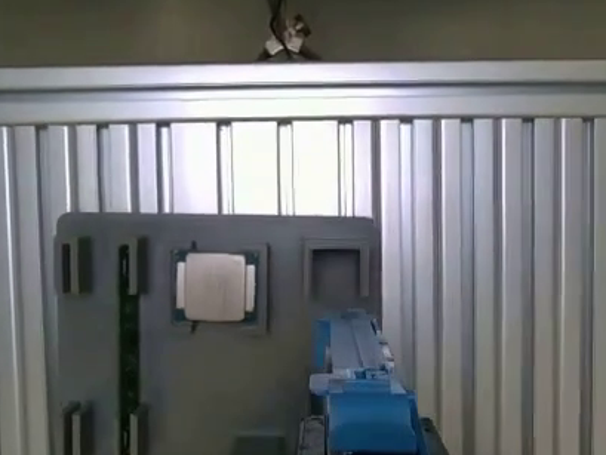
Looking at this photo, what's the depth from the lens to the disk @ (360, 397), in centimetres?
approximately 12.6 centimetres
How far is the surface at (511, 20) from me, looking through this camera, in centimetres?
approximately 118.5 centimetres
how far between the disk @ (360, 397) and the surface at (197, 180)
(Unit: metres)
approximately 0.275 metres
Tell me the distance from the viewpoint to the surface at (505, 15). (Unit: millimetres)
approximately 1186 millimetres
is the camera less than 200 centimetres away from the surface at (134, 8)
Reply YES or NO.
YES
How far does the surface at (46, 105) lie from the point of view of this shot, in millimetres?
approximately 382 millimetres
